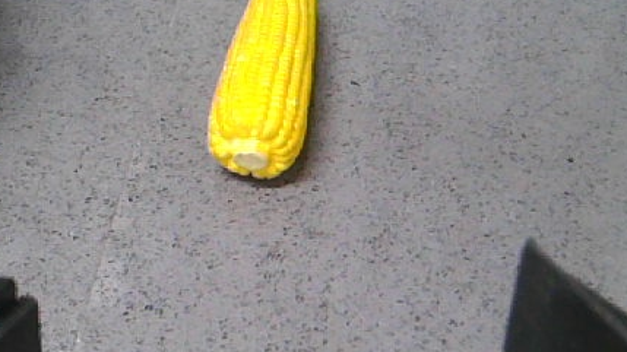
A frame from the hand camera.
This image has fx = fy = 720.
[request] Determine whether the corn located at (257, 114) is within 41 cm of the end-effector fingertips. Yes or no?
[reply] yes
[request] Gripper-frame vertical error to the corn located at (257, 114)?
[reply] 5.0 cm down
